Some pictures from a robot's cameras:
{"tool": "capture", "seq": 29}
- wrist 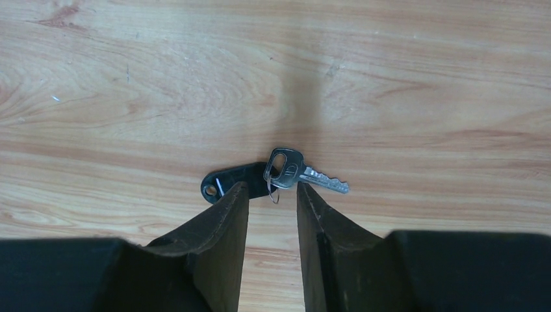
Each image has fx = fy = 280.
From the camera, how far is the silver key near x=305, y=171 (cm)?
16.6

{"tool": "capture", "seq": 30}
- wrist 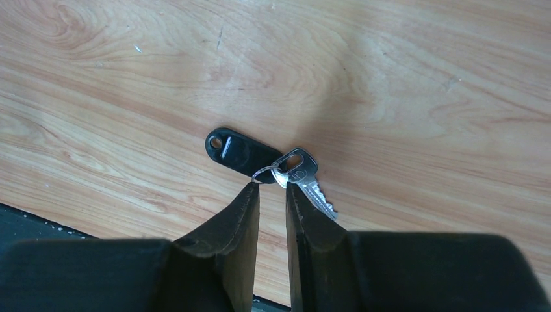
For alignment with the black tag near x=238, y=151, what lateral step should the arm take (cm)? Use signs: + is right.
-1.4

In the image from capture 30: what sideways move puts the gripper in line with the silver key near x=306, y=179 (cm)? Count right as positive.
+2.5

